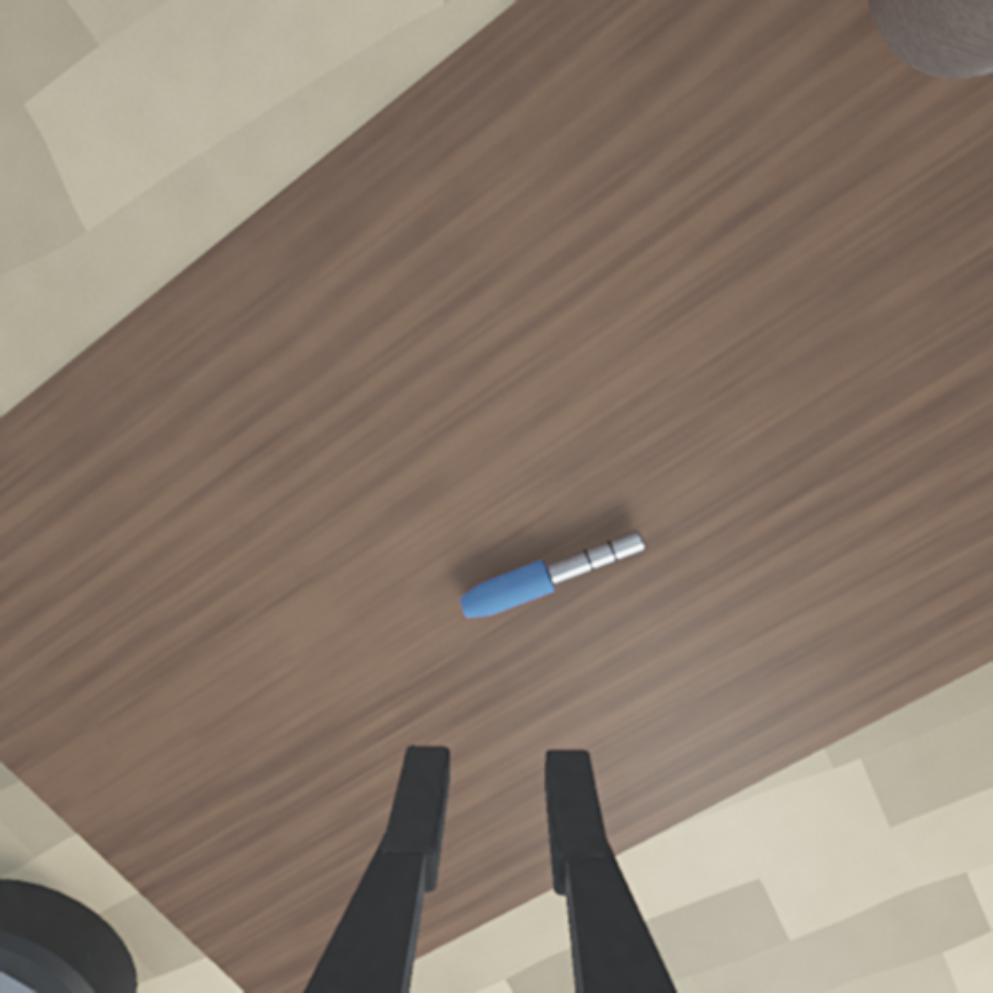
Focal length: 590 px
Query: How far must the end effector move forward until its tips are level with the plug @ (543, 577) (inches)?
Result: 3.3 inches in the pointing direction.
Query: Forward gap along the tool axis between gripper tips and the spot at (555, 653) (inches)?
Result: Approximately 3.7 inches.
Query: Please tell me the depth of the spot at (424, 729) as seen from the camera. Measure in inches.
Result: Close to 7.9 inches.
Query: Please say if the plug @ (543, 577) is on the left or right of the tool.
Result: The plug @ (543, 577)? right.
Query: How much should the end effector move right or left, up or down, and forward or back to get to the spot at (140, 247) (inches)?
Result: The move is 3.9 inches left, 3.5 inches up and 3.6 inches forward.
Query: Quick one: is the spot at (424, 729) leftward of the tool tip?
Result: yes
